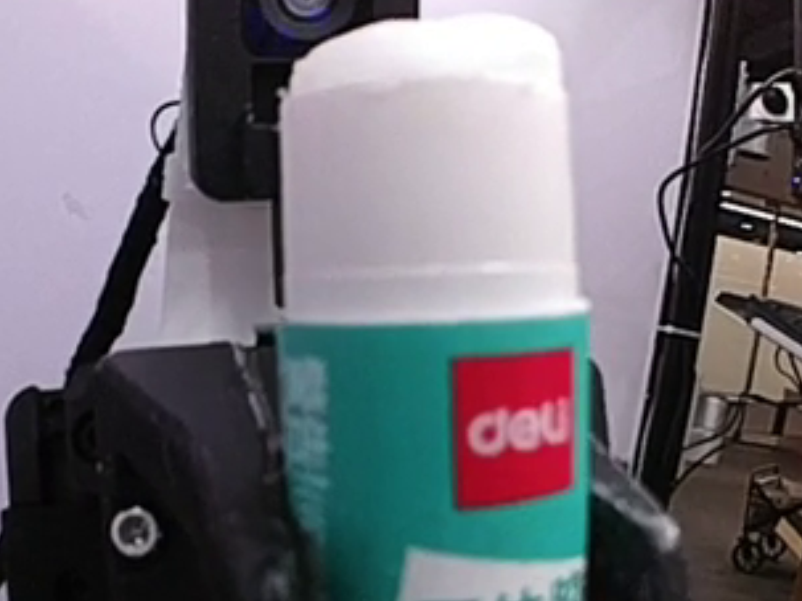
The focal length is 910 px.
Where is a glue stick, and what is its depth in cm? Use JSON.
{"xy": [432, 345], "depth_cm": 5.8}
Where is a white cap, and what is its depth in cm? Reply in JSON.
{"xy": [424, 128], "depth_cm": 5.7}
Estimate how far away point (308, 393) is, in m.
0.062
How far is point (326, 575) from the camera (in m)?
0.063
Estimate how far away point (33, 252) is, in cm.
68.3
